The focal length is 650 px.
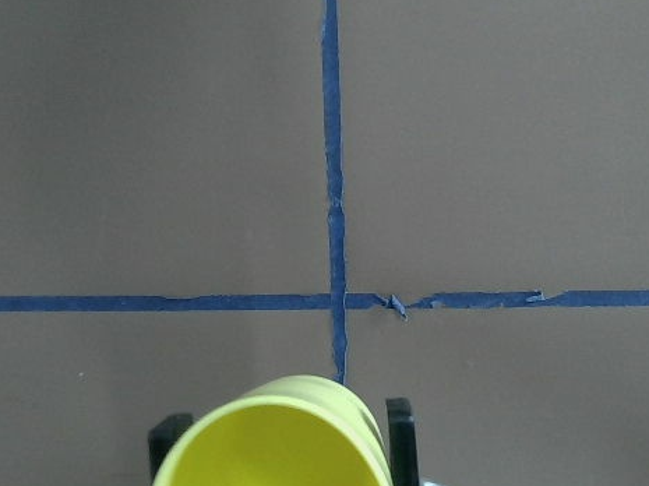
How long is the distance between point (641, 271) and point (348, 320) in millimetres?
182

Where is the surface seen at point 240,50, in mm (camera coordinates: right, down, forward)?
(-49, -113, 388)

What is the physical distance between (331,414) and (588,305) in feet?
0.809

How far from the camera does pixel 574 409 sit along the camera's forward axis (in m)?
0.396

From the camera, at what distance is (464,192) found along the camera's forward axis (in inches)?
15.23

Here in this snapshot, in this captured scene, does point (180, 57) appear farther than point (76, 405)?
No

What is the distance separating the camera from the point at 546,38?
14.73 inches

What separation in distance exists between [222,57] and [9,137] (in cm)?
13.9

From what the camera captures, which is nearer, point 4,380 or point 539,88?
point 539,88

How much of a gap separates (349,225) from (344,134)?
54 millimetres

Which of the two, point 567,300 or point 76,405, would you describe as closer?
point 567,300

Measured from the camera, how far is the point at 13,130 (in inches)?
15.88

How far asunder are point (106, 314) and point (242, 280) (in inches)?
3.50

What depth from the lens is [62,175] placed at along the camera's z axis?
1.326 feet

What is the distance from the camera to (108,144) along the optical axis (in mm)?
400

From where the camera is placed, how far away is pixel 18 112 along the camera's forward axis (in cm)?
40.2

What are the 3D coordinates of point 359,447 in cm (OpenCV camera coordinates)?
(1.0, 6.0, 18.8)

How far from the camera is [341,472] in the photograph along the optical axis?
0.663 ft

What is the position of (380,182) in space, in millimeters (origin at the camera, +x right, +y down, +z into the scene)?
(34, -37, 390)

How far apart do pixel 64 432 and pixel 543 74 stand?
0.372 meters

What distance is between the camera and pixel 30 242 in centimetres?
41.0
